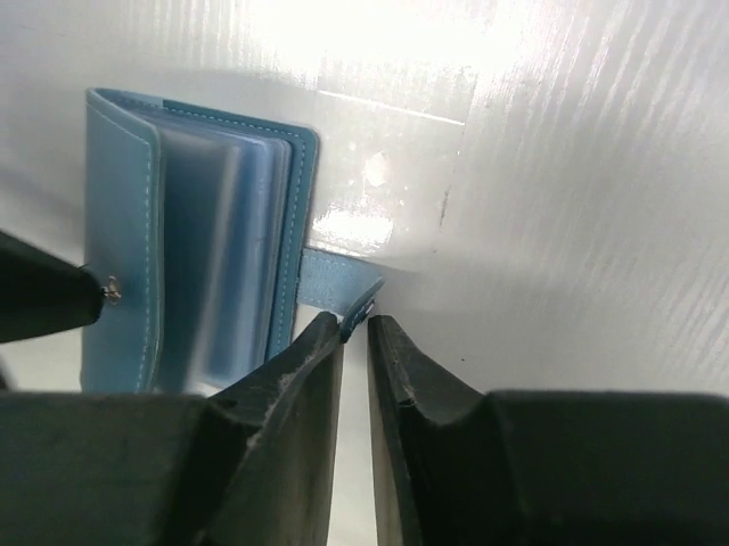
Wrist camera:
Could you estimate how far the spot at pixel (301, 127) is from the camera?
Its depth is about 5.7 inches.
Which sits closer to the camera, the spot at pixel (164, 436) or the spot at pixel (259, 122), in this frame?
That's the spot at pixel (164, 436).
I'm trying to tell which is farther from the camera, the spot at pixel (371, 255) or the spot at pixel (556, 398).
the spot at pixel (371, 255)
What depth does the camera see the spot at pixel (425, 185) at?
That's 5.7 inches.
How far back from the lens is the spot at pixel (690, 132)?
Close to 4.9 inches.
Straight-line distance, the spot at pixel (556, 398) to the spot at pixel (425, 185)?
They're about 4.7 inches apart.
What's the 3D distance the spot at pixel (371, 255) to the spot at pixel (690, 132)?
Approximately 4.0 inches.
